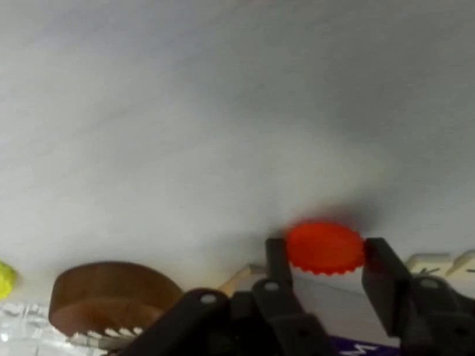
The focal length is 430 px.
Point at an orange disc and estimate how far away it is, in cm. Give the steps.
Location: (322, 243)
Opposite edges: (287, 248), (363, 248)
Size in pixels = 363 - 287 = 76 px
True size ≈ 2.9 cm
Distance = focal length * true size / size in pixels = 430 * 2.9 / 76 = 16.4 cm
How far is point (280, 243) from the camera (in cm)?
15.9
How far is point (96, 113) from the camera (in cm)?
11.9
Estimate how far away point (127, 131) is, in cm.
12.4
